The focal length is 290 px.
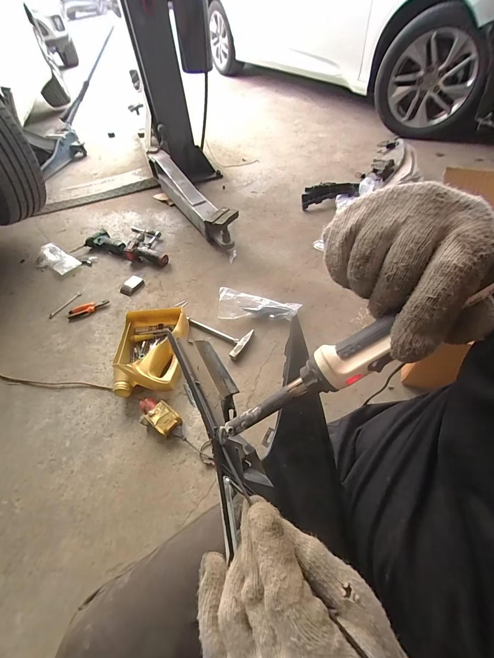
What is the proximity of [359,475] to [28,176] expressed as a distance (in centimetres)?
161.6

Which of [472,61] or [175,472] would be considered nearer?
[175,472]

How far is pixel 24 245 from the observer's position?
4.778ft

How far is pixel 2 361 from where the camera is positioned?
1.01 m

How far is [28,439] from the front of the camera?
2.733 ft

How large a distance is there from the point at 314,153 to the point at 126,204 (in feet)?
4.25

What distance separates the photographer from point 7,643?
57.2 cm

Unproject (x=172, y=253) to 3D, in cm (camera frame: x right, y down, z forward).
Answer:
(-34.5, -34.9, 135.0)

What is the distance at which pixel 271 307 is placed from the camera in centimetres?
103.2

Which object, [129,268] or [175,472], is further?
[129,268]

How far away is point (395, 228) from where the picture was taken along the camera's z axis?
164 millimetres

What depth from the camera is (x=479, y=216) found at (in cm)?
15.2

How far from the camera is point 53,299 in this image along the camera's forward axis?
3.864 ft

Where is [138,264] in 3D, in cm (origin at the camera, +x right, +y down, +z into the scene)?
(-48.1, -28.9, 129.8)

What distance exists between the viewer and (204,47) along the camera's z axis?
1.51 m

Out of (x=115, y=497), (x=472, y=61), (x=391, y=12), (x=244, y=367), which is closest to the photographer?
(x=115, y=497)

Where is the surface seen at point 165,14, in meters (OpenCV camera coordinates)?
(-0.395, -1.525, 1.415)

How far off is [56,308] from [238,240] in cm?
81.3

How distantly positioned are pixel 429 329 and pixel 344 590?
0.534 ft

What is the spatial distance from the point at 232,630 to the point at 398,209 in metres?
0.27

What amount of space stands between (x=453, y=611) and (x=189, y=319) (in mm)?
942

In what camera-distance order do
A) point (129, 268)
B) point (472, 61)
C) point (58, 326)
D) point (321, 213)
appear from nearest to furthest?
point (58, 326)
point (129, 268)
point (321, 213)
point (472, 61)

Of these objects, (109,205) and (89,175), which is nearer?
(109,205)
